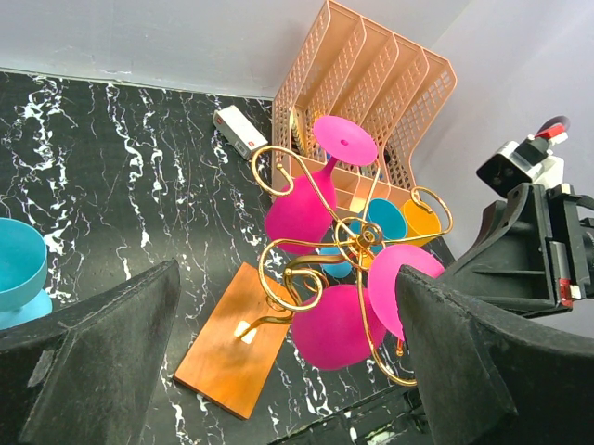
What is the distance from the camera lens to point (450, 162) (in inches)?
37.09

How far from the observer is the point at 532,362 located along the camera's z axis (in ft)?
0.209

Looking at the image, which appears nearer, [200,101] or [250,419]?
[250,419]

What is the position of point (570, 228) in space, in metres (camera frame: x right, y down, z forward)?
(0.208, 0.002, 0.267)

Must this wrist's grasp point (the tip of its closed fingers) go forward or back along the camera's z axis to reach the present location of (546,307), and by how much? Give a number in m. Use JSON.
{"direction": "forward", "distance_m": 0.104}

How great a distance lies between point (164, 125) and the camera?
2.372ft

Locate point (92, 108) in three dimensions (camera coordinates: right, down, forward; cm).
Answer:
(-36.7, -21.7, 66.9)

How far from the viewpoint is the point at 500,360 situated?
7.4 cm

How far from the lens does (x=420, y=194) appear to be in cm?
98.8

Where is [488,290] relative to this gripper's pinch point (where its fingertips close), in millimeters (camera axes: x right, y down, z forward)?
(149, 30, 118)

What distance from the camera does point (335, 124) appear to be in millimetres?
397

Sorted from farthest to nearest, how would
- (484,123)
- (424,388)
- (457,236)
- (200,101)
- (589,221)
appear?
(457,236)
(484,123)
(200,101)
(589,221)
(424,388)

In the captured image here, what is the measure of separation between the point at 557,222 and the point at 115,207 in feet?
1.910

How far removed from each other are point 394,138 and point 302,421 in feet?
2.300

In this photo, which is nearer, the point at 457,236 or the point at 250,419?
the point at 250,419

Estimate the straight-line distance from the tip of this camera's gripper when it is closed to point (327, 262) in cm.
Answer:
22.3

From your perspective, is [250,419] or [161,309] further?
[250,419]

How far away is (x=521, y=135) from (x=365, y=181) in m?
0.361

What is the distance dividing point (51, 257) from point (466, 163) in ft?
2.933

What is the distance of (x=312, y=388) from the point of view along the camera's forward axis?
1.897ft

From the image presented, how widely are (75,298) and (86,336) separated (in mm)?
489

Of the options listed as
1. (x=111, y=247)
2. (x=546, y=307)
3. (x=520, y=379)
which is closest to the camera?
(x=520, y=379)

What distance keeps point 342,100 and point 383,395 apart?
660 mm

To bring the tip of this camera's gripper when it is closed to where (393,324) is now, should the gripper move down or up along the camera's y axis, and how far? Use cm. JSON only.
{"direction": "down", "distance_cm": 4.9}

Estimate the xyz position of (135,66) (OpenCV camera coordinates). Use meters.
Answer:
(-0.316, -0.324, 0.736)

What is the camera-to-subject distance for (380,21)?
2.780 ft

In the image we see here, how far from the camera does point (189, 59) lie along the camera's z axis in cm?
76.7
